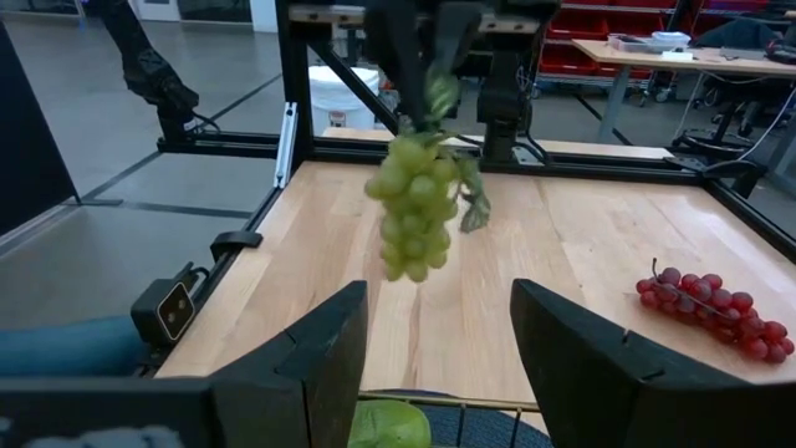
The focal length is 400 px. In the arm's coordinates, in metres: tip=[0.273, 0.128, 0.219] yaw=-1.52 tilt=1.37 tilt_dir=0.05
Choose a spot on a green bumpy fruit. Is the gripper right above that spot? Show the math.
Green bumpy fruit: at (391, 424)
Spot straight below the gripper: below the image
Error right in the image ≈ -0.015 m
Error up in the image ≈ 0.019 m
Image right, in the arm's axes = (cos(yaw), sin(yaw)) = (cos(-1.52), sin(-1.52)) = (0.051, -0.999)
Image up, in the arm's axes = (-sin(yaw), cos(yaw)) = (0.999, 0.051)
Move = error right × image right + error up × image up = -0.015 × (0.051, -0.999) + 0.019 × (0.999, 0.051) = (0.018, 0.016) m
Goal = tip + move = (0.273, 0.128) + (0.018, 0.016) = (0.291, 0.144) m
Length of the move = √(0.018² + 0.016²) = 0.024 m
Lined up (within 0.02 m)? 0.024 ≥ 0.02, so no
